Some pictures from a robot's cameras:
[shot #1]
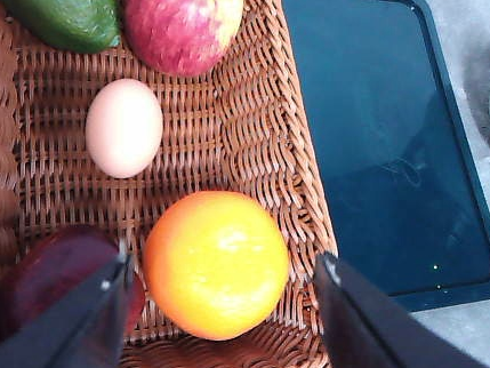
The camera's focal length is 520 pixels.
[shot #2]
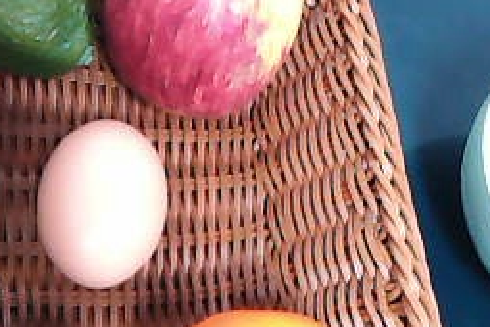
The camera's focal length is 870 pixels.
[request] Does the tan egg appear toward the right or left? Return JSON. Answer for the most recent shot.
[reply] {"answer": "left"}
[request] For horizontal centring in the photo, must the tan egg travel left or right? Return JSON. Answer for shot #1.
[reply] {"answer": "right"}
